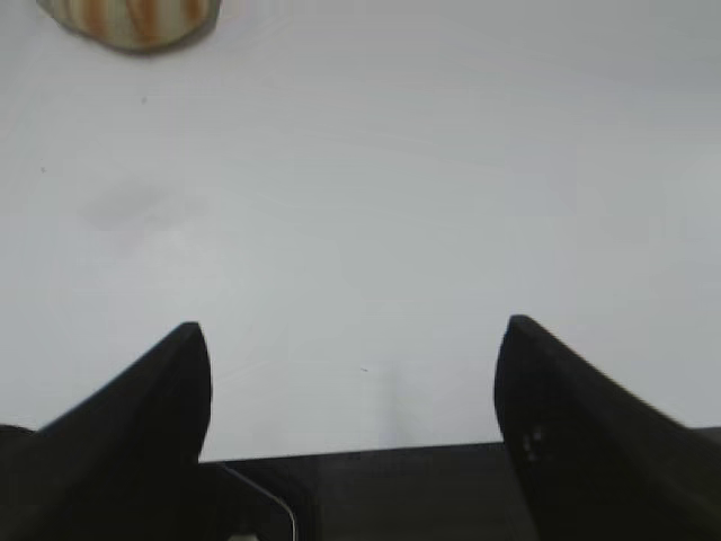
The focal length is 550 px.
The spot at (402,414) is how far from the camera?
284 millimetres
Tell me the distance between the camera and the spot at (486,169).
323 millimetres
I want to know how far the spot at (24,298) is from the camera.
310 millimetres
